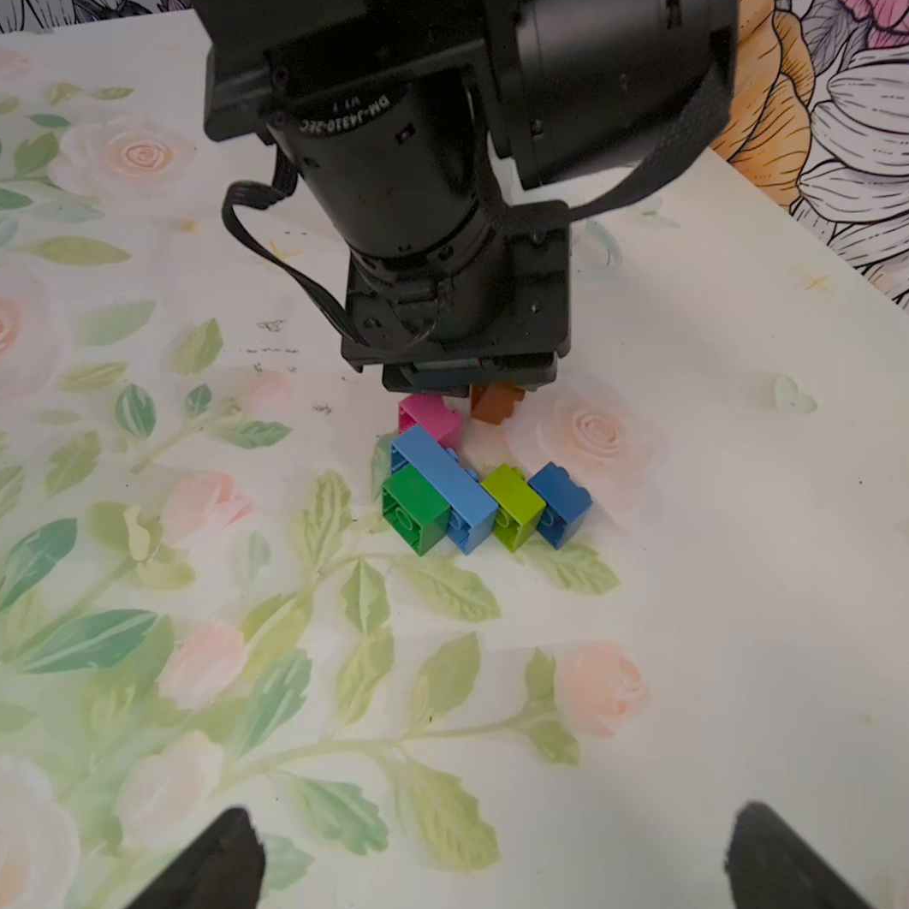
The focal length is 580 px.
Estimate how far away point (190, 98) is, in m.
0.46
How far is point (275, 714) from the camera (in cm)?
26.7
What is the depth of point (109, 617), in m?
0.27
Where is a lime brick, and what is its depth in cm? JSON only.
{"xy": [510, 506], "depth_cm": 30.6}
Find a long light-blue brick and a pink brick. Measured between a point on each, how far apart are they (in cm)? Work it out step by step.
Long light-blue brick: pixel (442, 482), depth ≈ 30.2 cm
Pink brick: pixel (430, 413), depth ≈ 32.8 cm
Difference across the image ≈ 3.8 cm
Depth difference = 32.8 − 30.2 = 2.6 cm
Total distance = √(difference across the image² + depth difference²) = √(3.8² + 2.6²) = 4.6 cm
